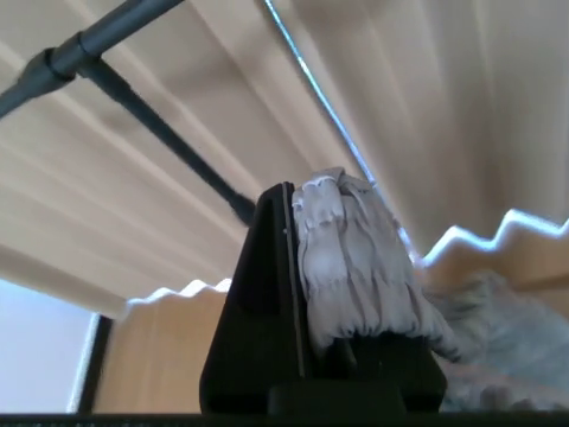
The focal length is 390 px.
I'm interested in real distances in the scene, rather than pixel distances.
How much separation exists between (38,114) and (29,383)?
44.16 inches

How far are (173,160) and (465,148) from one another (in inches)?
24.56

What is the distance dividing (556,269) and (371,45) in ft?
2.686

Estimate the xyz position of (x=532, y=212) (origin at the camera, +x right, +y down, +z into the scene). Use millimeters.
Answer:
(659, -2, 1057)

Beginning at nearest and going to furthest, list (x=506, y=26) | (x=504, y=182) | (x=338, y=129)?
(x=506, y=26) → (x=338, y=129) → (x=504, y=182)

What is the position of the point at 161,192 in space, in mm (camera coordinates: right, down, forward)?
(-309, -53, 961)

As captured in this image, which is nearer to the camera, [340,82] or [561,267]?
[340,82]

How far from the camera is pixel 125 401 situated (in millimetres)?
1513

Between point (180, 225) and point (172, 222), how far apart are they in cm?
3.2

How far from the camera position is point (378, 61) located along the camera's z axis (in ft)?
2.228

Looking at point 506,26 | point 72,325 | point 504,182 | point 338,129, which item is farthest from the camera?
point 72,325

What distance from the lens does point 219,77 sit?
697 millimetres

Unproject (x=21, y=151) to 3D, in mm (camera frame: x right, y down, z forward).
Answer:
(-562, -133, 804)

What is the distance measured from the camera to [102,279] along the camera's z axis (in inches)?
55.19

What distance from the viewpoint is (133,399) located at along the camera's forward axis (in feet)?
4.918

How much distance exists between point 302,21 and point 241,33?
0.348 ft

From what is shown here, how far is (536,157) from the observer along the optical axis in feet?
2.798

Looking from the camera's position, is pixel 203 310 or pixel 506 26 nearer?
pixel 506 26

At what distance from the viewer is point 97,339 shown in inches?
63.95

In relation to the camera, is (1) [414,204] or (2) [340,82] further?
(1) [414,204]

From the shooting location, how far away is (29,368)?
4.506 feet

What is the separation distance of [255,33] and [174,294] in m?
1.268

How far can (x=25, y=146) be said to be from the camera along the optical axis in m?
0.795
